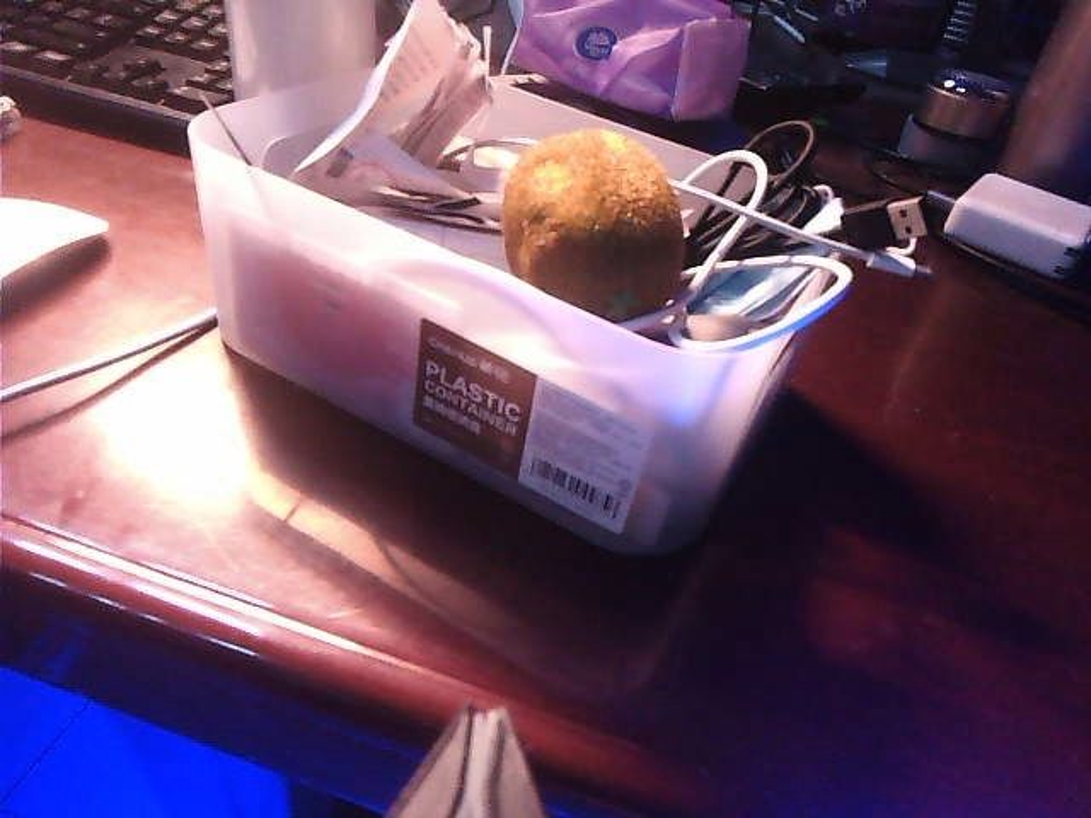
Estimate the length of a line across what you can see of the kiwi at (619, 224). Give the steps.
Physical span ≈ 5.8 cm
Edges: (503, 224), (682, 224)
Apparent span = 682 - 503 = 179 px
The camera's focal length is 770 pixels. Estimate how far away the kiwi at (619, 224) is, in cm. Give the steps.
Depth = focal length × physical span / apparent span = 770 × 5.8 / 179 = 24.9 cm
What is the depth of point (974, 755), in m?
0.22
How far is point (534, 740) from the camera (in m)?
0.21
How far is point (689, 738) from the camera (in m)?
0.22
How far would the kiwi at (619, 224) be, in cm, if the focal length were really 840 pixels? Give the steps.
Depth = focal length × physical span / apparent span = 840 × 5.8 / 179 = 27.2 cm
